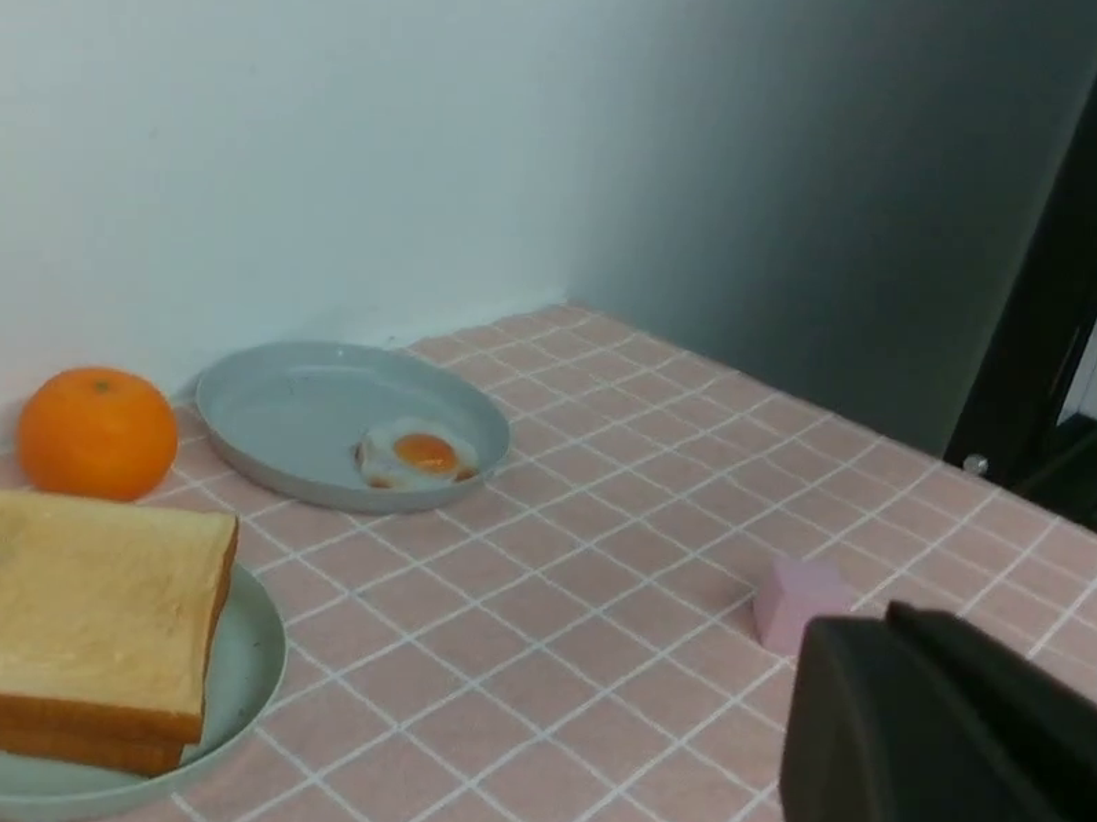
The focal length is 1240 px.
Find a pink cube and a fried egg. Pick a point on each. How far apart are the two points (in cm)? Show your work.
Pink cube: pixel (804, 591), depth ≈ 64.9 cm
Fried egg: pixel (412, 453), depth ≈ 76.1 cm
Difference across the image ≈ 21.4 cm
Depth difference = 76.1 - 64.9 = 11.2 cm
Distance = √(difference across the image² + depth difference²) = √(21.4² + 11.2²) = 24.2 cm
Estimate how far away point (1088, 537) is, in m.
0.830
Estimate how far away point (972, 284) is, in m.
1.798
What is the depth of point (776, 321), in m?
1.361
